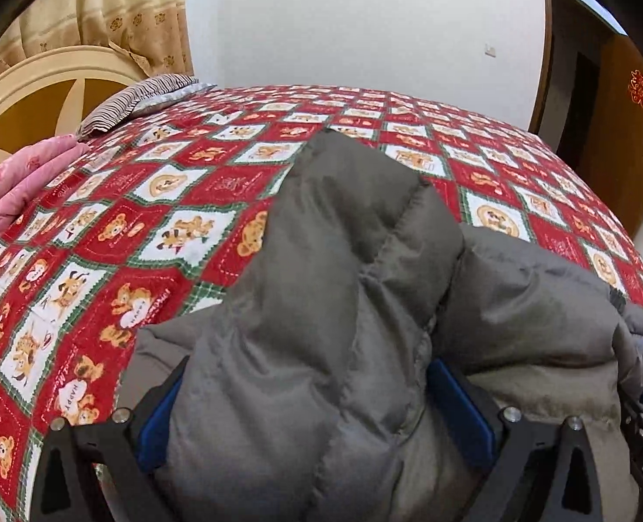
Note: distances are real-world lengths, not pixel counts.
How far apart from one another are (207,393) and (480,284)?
106 millimetres

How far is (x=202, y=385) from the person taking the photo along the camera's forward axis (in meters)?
0.07

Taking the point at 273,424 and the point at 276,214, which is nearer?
the point at 273,424

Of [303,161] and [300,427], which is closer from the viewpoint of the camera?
[300,427]

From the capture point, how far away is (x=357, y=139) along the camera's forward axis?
0.35 m

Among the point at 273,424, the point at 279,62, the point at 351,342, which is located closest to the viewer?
the point at 273,424

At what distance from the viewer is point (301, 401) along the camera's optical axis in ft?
0.22

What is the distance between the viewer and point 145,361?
113 mm

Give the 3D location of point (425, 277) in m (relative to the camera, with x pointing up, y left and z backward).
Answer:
(-0.006, -0.039, -0.094)

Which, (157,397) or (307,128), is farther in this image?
(307,128)

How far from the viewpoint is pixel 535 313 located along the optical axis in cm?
8.2

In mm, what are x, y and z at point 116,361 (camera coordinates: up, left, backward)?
(-59, 127, -120)

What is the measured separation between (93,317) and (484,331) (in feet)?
0.81

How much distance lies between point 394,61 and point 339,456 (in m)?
2.04

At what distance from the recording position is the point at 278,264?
84 millimetres

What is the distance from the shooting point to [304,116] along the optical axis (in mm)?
476

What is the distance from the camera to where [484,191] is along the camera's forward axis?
26.4 centimetres

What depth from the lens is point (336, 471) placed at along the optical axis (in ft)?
0.19

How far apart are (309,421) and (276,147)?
1.180ft

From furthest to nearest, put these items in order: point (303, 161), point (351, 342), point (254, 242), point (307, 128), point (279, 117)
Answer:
point (279, 117)
point (307, 128)
point (254, 242)
point (303, 161)
point (351, 342)

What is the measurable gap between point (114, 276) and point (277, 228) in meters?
0.18

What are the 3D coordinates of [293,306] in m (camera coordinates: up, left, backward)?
(-0.013, 0.008, -0.077)

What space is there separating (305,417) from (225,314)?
0.151 ft
